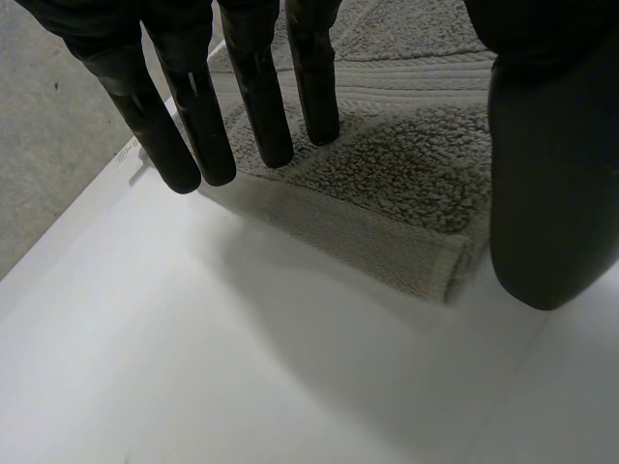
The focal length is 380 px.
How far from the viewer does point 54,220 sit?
1.602 ft

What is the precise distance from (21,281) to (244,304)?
1.208ft

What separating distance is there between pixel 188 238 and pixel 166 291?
0.109 ft

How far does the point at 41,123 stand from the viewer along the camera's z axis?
1.493ft

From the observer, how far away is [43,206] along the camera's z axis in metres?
0.478

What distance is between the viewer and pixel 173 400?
14.0 cm

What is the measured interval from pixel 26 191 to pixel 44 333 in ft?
0.944

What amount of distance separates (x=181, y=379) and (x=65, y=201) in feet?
1.472

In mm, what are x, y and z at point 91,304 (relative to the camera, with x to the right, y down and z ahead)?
(-140, 45, 240)

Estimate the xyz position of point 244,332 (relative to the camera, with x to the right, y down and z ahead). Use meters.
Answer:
(-0.025, 0.036, 0.141)

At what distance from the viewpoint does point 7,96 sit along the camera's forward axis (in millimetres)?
431

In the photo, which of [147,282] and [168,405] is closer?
[168,405]

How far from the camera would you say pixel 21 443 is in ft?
0.619

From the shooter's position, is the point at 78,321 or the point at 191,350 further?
the point at 78,321

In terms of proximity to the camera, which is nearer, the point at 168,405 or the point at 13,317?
the point at 168,405

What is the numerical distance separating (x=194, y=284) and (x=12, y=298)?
0.317m

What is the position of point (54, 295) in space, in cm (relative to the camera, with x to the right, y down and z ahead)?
(-20.2, 4.8, 29.7)

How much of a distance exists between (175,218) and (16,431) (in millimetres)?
139

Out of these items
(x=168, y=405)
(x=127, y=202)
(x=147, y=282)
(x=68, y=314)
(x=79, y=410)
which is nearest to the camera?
(x=168, y=405)

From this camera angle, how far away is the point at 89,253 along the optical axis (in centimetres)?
30.5

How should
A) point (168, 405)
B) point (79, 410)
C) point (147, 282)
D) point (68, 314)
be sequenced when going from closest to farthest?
point (168, 405)
point (79, 410)
point (147, 282)
point (68, 314)

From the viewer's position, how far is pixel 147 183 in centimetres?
32.3

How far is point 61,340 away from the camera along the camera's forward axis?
23.5 cm
